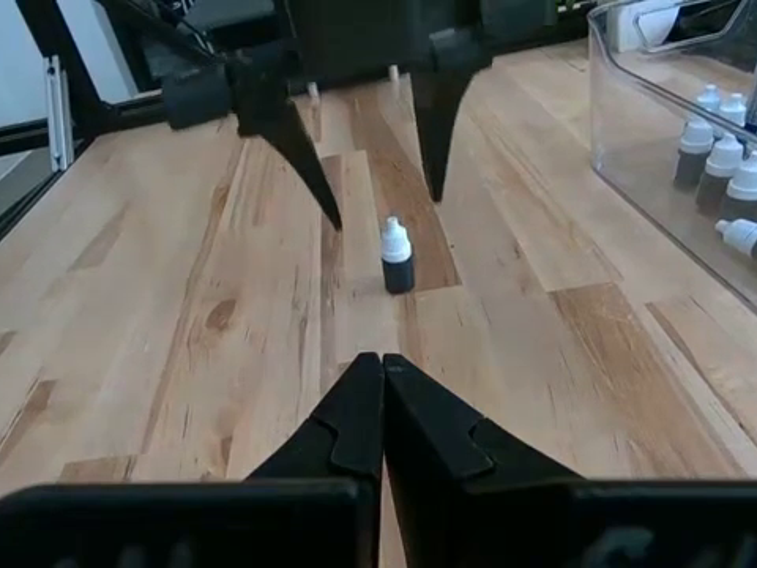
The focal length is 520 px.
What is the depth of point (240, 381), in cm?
28.7
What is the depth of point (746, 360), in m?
0.233
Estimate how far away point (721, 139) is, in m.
0.311
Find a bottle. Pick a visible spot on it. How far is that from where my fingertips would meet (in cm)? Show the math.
Where the fingertips would meet: pixel (377, 374), depth: about 10.9 cm
Bottle: pixel (396, 246), depth: about 30.2 cm
Forward = object depth - fingertip depth = 30.2 - 10.9 = 19.3 cm
Right of the fingertips: about 3.0 cm
Down from the fingertips: about -4.1 cm
Straight-line distance = sqrt(forward^2 + right^2 + down^2) = sqrt(19.3^2 + 3.0^2 + (-4.1)^2) = 20.0 cm
